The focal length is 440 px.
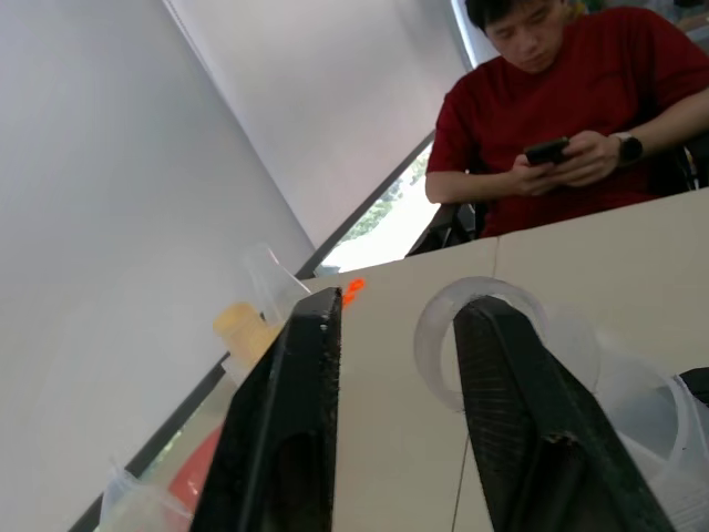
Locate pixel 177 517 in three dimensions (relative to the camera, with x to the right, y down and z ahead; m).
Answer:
(-0.138, 0.194, 0.337)

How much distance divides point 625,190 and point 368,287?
24.61 inches

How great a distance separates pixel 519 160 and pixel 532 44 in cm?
23.5

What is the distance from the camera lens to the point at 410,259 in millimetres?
687

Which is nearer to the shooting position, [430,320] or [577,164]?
[430,320]

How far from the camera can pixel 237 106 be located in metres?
0.956

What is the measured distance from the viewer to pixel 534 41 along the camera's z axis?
88.1 centimetres

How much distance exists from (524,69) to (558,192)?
28.1 cm

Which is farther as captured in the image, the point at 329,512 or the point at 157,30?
the point at 157,30

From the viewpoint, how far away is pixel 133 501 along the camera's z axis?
0.366 m

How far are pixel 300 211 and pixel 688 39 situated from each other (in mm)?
891

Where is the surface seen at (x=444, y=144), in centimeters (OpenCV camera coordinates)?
(22.3, -30.8, 108.9)

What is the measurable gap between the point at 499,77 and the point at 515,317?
1.058 metres

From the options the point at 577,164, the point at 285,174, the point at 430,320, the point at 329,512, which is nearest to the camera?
the point at 329,512

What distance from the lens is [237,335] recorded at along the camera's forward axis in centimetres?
50.2

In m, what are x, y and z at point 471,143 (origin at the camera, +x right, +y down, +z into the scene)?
(0.283, -0.304, 1.065)

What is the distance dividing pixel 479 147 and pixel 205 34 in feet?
2.192

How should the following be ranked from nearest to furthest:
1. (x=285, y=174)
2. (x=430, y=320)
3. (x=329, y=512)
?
(x=329, y=512)
(x=430, y=320)
(x=285, y=174)

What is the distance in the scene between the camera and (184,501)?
14.86 inches

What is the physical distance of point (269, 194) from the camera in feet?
3.236

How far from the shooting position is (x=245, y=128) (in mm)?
964

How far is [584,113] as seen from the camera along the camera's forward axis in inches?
36.15

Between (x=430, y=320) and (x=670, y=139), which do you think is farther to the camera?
(x=670, y=139)
